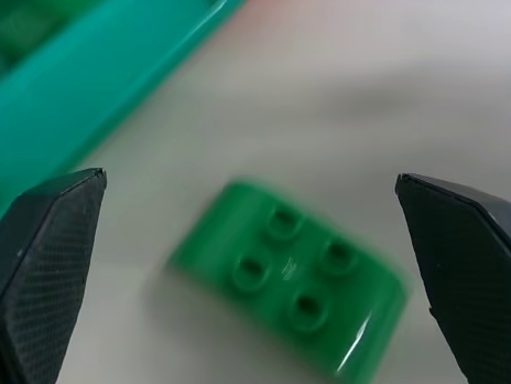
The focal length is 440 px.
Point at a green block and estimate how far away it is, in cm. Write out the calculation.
Location: (295, 278)
Opposite edges: (205, 211), (385, 346)
Apparent size = √((385 − 205)² + (346 − 211)²) = 225 px
True size ≈ 6.6 cm
Distance = focal length × true size ÷ apparent size = 440 × 6.6 ÷ 225 = 12.9 cm
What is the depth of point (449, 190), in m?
0.08
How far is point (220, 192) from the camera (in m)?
0.15
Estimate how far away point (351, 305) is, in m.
0.12
